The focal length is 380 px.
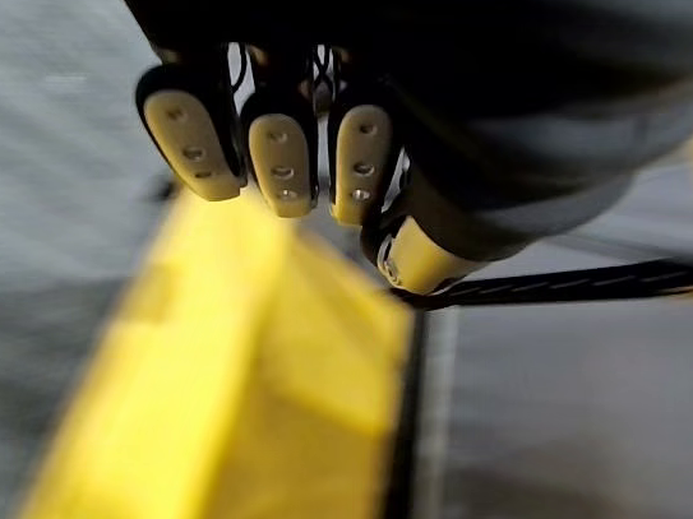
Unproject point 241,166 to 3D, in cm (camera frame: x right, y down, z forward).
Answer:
(-2.7, -2.4, 10.0)

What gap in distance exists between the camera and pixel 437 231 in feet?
0.25

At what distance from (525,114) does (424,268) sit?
4.8cm

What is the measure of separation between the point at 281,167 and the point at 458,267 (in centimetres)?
4.9

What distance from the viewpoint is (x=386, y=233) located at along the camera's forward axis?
10.1 cm

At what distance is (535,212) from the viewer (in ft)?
0.20

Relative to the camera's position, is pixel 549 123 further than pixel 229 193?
No

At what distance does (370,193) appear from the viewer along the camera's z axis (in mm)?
96

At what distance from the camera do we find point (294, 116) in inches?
3.26

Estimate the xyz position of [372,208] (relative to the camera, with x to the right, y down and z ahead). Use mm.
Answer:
(7, -14, 102)

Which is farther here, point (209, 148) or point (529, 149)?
point (209, 148)

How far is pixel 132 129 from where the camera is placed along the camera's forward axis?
0.60 metres

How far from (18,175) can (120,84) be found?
0.21m

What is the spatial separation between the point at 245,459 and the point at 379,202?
18.8cm

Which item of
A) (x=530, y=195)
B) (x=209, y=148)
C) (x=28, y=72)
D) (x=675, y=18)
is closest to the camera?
(x=675, y=18)

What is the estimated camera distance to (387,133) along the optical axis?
0.08 metres

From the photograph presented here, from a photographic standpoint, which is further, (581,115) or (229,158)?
(229,158)

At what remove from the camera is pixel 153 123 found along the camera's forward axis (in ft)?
0.27

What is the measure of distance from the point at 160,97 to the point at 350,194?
4.6cm

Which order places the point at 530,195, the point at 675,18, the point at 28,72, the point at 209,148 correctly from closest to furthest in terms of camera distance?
the point at 675,18
the point at 530,195
the point at 209,148
the point at 28,72

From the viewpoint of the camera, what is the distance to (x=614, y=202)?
59mm

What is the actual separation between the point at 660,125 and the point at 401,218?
50 millimetres

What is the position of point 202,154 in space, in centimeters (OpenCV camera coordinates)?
(-3.4, -2.5, 9.1)
